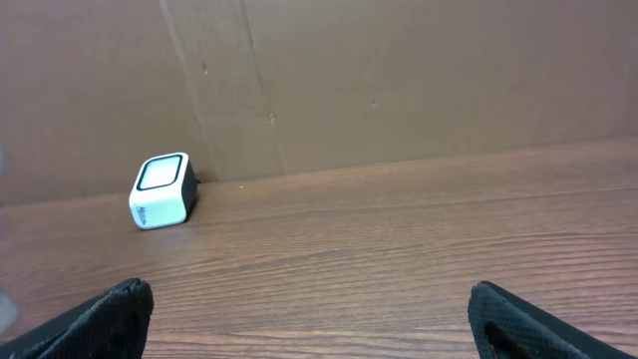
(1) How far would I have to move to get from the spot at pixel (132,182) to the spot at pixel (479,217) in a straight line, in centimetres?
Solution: Best guess: 70.0 cm.
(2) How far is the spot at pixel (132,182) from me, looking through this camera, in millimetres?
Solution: Around 725 mm.
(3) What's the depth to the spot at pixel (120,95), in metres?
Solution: Approximately 0.637 m.
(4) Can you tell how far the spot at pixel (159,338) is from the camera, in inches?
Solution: The camera is 13.0 in from the spot at pixel (159,338).
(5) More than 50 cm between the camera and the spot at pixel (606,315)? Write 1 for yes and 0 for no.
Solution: 0
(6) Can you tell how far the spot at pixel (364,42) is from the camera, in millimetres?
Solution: The camera is 540 mm from the spot at pixel (364,42).
